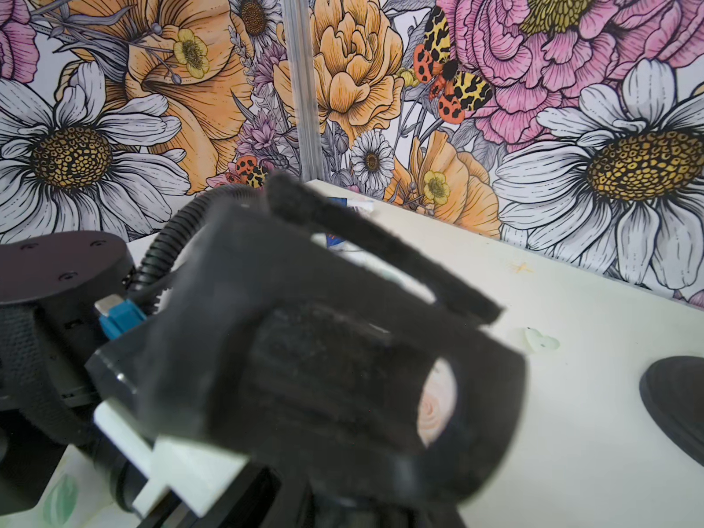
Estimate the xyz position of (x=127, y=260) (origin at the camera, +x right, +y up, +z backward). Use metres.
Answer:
(-0.108, 0.001, -0.147)

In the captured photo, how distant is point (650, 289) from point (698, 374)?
0.184 metres

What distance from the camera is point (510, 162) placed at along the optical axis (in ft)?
1.494

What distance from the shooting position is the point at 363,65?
0.574 meters

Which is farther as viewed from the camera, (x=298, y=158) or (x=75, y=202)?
(x=298, y=158)

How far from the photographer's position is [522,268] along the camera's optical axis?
40.9cm

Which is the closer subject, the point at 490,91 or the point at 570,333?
the point at 570,333

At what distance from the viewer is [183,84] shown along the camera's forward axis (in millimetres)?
539

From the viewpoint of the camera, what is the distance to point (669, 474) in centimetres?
20.1

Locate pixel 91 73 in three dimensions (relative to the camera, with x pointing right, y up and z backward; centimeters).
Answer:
(-37.9, 25.9, -45.7)

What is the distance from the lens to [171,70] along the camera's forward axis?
0.522m

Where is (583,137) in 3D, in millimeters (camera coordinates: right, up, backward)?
(304, 153, -383)

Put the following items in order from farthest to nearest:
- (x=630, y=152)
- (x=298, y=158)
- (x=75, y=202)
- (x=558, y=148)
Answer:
(x=298, y=158) → (x=75, y=202) → (x=558, y=148) → (x=630, y=152)

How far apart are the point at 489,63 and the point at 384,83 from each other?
192mm

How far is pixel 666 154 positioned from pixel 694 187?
47 mm

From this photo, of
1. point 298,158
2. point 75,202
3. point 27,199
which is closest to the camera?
point 27,199

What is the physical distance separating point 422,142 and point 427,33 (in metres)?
0.150

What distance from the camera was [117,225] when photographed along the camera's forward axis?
53.4cm

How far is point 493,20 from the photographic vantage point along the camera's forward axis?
407 millimetres

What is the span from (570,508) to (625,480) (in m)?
0.051

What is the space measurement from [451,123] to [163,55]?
0.485m

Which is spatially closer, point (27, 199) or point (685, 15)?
point (685, 15)

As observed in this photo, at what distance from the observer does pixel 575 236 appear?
1.409 ft
